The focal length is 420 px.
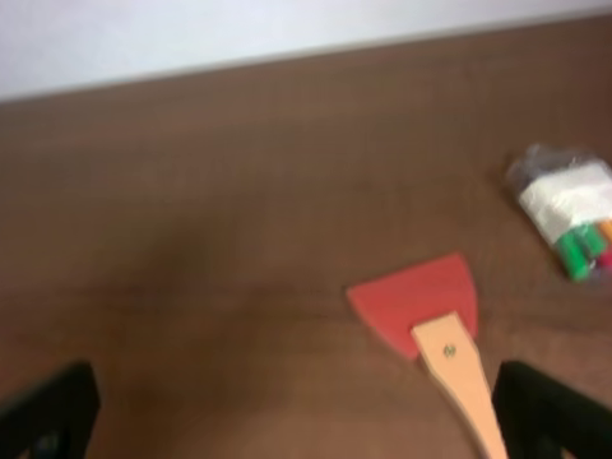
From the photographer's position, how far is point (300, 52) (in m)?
0.58

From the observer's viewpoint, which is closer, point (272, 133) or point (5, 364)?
point (5, 364)

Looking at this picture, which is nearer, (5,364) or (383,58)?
(5,364)

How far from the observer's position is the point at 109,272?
0.40m

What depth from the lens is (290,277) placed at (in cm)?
35.9

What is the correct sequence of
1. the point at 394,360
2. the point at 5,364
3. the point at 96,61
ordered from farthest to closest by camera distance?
the point at 96,61 > the point at 5,364 > the point at 394,360

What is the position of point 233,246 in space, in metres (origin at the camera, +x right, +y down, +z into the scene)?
(-0.068, 0.016, 0.390)

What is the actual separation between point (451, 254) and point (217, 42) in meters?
0.44

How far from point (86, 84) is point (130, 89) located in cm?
9.1

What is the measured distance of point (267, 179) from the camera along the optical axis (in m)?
0.44

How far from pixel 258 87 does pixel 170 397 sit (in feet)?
1.31

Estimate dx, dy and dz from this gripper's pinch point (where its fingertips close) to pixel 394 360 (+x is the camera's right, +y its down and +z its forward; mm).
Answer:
(68, 60, 206)

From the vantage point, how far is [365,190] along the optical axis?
0.41m

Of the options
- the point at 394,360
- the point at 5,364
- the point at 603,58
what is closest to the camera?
the point at 394,360

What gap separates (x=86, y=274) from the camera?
39.9cm

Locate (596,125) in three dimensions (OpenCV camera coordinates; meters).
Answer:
(0.282, -0.101, 0.410)

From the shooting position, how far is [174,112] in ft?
1.80

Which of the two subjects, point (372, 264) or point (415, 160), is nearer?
point (372, 264)

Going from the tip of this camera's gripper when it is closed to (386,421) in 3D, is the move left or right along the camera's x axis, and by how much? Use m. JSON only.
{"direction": "right", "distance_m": 0.058}

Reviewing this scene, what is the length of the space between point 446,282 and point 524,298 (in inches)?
2.23

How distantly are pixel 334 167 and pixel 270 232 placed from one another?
10.0 centimetres

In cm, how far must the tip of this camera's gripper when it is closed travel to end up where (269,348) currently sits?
23.6

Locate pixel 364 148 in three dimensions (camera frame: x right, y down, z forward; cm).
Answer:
(6.1, -8.6, 44.3)

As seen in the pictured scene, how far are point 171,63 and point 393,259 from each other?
1.497ft

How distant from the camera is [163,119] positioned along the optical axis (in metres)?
0.54

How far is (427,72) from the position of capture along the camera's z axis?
0.51 m

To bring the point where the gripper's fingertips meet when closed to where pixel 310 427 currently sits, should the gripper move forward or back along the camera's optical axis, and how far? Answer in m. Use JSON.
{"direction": "forward", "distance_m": 0.187}
